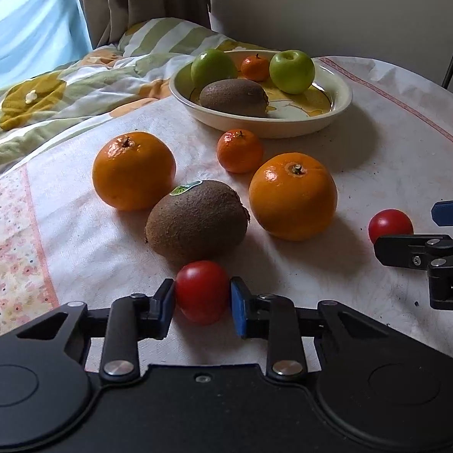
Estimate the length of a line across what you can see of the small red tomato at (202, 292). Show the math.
Physical size ≈ 3.4 cm
Opposite edges: (200, 260), (204, 324)
Size in pixels = √((204 − 200)² + (324 − 260)²) = 64 px
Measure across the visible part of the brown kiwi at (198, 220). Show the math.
Physical size ≈ 6.1 cm
Opposite edges: (146, 240), (241, 204)
Size in pixels = √((241 − 146)² + (240 − 204)²) = 102 px
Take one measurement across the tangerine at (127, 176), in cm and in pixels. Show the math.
Physical size ≈ 5.9 cm
Opposite edges: (102, 199), (164, 143)
Size in pixels = √((164 − 102)² + (199 − 143)²) = 84 px
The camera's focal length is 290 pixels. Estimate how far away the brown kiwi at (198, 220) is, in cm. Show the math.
Depth = focal length × physical size / size in pixels = 290 × 6.1 / 102 = 17.3 cm
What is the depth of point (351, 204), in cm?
20.4
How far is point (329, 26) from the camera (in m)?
0.762
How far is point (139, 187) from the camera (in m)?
0.190
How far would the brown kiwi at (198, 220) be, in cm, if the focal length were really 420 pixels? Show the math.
Depth = focal length × physical size / size in pixels = 420 × 6.1 / 102 = 25.1 cm
